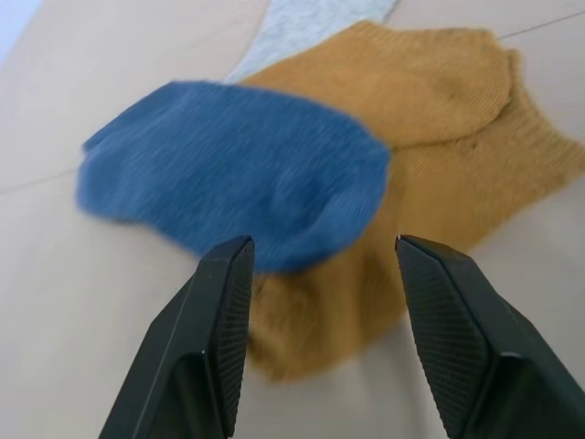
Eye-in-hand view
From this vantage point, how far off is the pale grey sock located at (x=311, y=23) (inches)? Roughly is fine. Roughly 9 inches from the viewpoint.
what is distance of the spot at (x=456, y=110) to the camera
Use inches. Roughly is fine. Its depth is about 6 inches.
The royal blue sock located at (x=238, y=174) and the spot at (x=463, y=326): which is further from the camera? The royal blue sock located at (x=238, y=174), I'd say.
